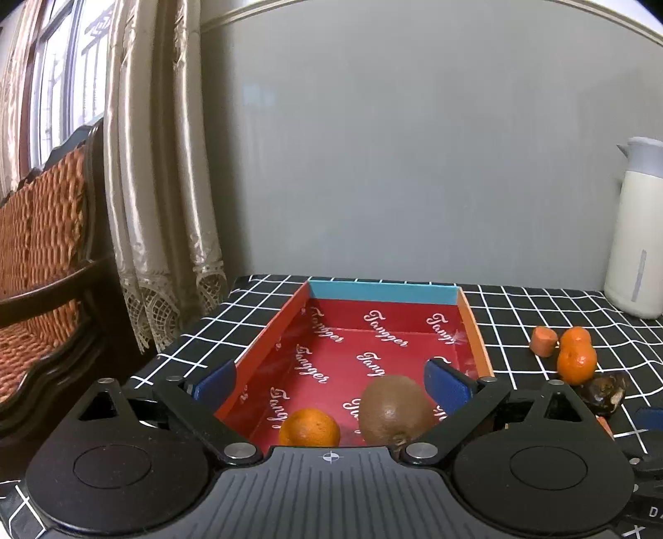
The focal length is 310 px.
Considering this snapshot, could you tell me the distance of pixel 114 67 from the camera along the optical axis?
364 mm

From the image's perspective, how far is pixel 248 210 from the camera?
579mm

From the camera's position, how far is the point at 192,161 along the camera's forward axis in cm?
49.1

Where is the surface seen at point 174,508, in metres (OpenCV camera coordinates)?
(-0.028, 0.039, 0.039)

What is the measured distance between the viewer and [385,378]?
0.20 metres

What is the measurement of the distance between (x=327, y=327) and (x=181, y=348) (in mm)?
176

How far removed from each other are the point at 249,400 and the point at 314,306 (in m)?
0.16

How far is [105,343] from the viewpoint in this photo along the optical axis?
548mm

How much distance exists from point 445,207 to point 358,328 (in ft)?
0.86

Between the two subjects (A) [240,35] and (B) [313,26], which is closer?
(B) [313,26]

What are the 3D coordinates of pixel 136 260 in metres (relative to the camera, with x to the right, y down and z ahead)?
(-0.351, -0.045, 0.475)

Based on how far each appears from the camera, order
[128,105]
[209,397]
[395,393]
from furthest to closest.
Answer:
[128,105] → [395,393] → [209,397]

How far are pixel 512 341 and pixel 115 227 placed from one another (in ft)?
2.14

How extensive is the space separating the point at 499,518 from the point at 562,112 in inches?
22.25

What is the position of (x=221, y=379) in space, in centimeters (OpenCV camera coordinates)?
(-4.3, 3.7, 11.1)

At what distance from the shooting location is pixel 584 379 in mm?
199

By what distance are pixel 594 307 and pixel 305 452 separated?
490 mm

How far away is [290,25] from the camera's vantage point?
1.367 feet

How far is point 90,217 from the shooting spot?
52.1cm

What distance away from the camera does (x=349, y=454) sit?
6.0 cm

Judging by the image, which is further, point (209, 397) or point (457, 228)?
point (457, 228)

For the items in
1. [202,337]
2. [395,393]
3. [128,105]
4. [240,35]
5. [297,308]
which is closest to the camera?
[395,393]

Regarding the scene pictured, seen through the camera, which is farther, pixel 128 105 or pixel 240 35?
pixel 240 35
